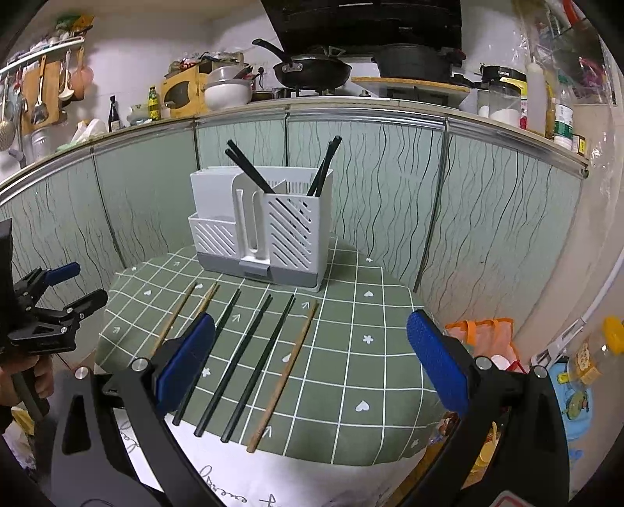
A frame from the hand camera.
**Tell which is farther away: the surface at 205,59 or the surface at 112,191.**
the surface at 205,59

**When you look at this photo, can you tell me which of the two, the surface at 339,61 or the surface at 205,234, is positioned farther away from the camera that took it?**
the surface at 339,61

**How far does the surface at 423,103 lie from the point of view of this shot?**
460 mm

